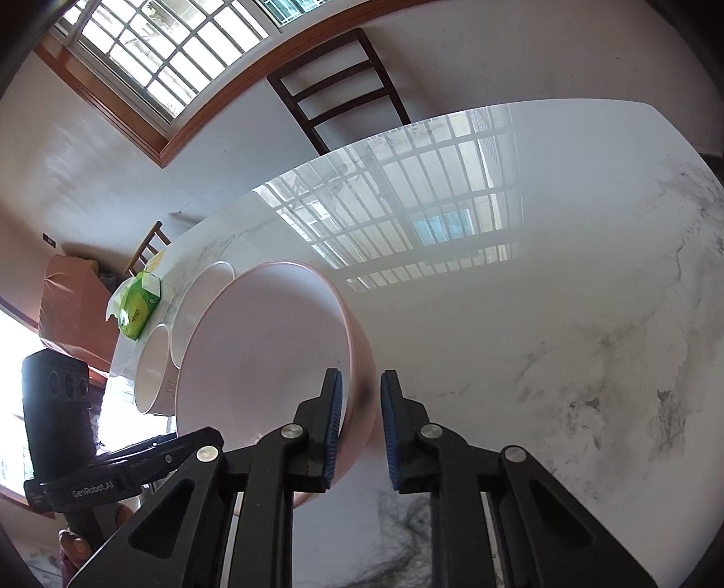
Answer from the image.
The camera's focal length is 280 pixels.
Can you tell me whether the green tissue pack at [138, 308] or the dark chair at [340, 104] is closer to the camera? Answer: The green tissue pack is nearer.
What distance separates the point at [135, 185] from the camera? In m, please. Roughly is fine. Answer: Depth: 1.00 m.
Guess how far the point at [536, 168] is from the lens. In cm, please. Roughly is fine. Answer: Approximately 20 cm.
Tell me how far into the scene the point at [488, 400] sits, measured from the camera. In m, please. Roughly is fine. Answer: 0.15 m.
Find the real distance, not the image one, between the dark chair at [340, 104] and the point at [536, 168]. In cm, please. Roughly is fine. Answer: Looks like 81 cm.
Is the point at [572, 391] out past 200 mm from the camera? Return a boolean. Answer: False
